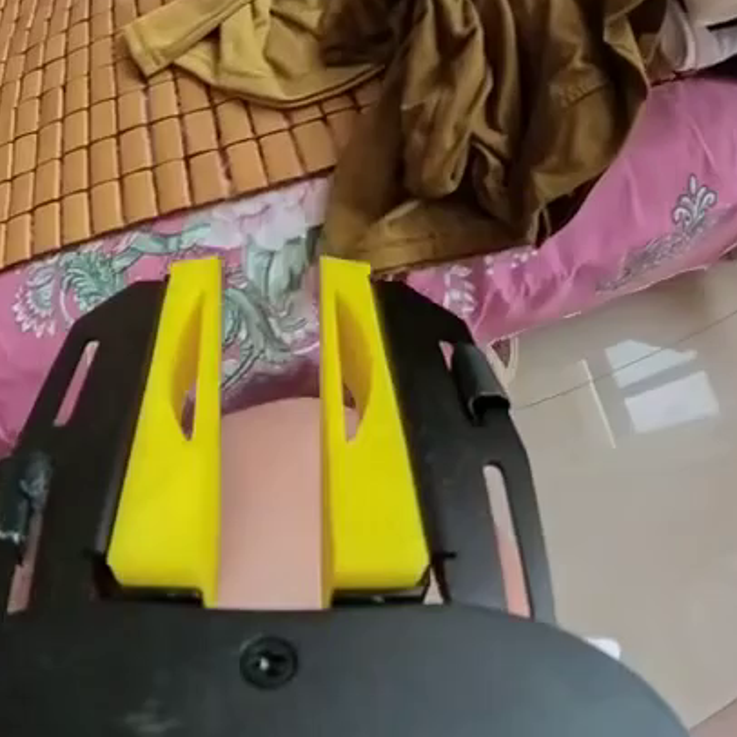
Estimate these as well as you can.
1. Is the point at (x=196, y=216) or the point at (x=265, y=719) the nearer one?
the point at (x=265, y=719)
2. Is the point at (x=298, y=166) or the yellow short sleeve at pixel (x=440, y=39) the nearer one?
the yellow short sleeve at pixel (x=440, y=39)
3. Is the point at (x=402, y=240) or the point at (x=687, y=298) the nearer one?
the point at (x=402, y=240)
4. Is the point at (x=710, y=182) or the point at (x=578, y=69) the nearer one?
the point at (x=578, y=69)
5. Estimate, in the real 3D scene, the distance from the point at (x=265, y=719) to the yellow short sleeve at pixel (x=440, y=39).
approx. 29 cm
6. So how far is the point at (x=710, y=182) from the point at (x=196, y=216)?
approx. 36 cm
